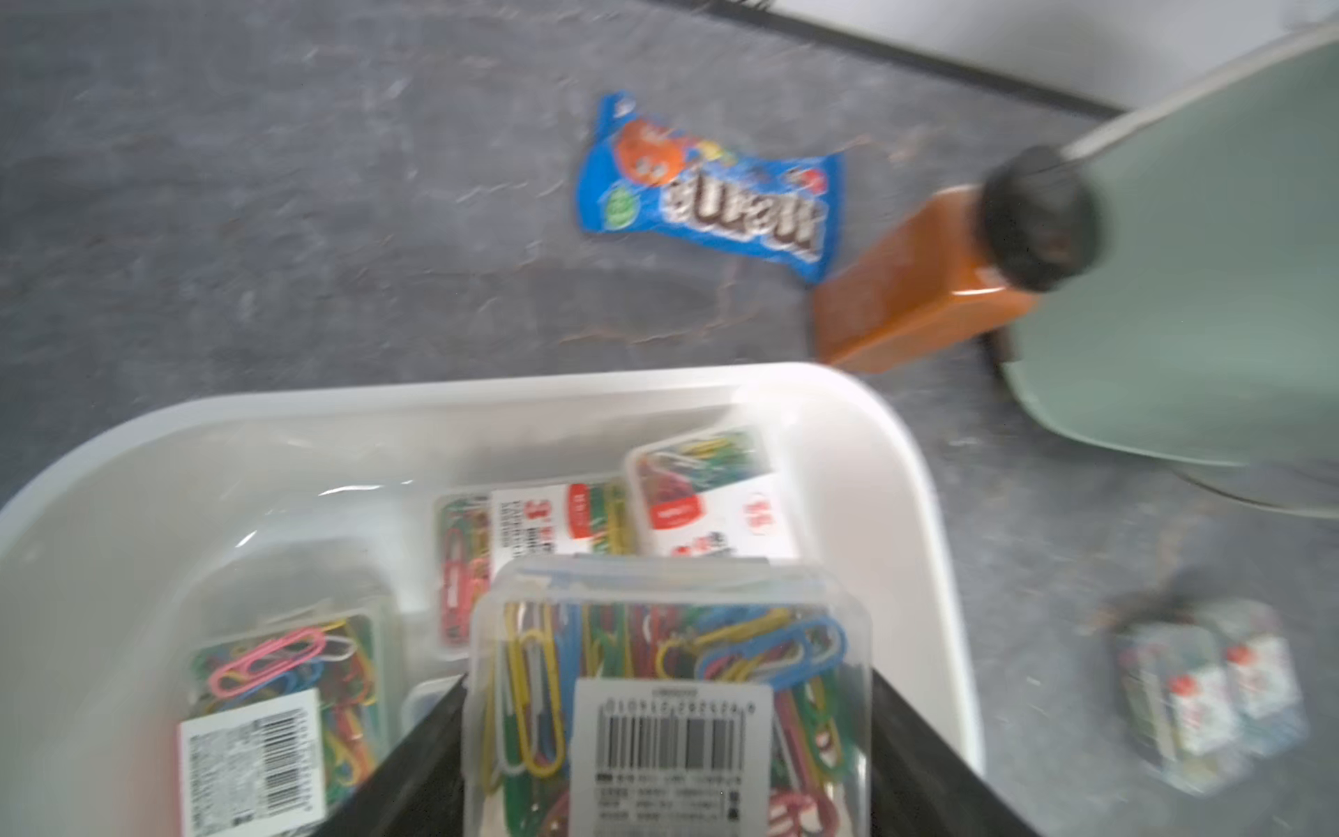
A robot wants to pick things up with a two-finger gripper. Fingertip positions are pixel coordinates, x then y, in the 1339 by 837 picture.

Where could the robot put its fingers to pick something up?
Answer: [[732, 282], [783, 149]]

